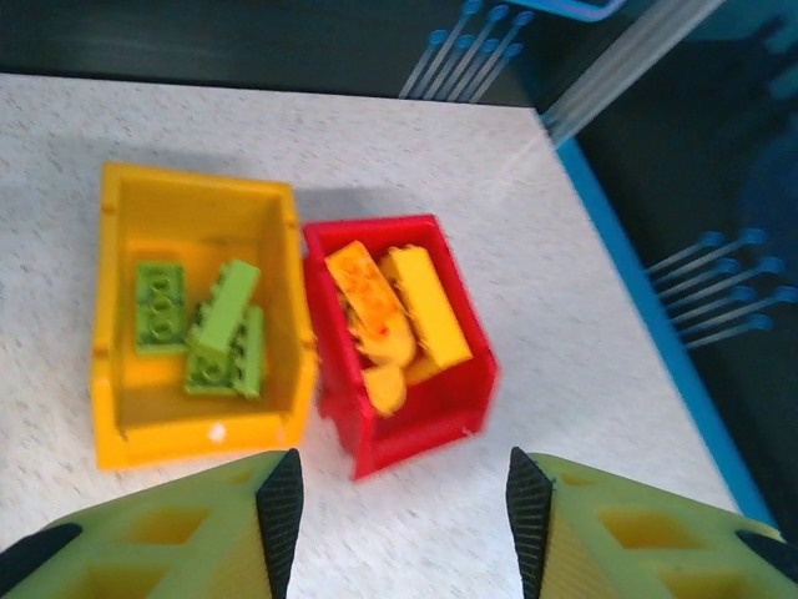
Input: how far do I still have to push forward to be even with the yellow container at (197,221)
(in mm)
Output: 271 millimeters
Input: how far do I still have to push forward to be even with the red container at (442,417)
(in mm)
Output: 224 millimeters
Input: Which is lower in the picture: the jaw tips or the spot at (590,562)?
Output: the spot at (590,562)
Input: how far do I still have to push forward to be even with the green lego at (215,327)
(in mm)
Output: 195 millimeters
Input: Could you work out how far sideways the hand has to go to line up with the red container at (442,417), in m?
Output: right: 0.028 meters
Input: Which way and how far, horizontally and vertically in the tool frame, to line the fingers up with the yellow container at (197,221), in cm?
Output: left: 15.4 centimeters, down: 3.8 centimeters
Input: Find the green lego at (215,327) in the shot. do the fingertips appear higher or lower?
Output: lower
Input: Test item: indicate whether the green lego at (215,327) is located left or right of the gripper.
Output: left
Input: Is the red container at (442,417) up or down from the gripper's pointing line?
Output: down
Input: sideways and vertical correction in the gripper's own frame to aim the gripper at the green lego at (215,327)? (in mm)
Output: left: 121 millimeters, down: 82 millimeters
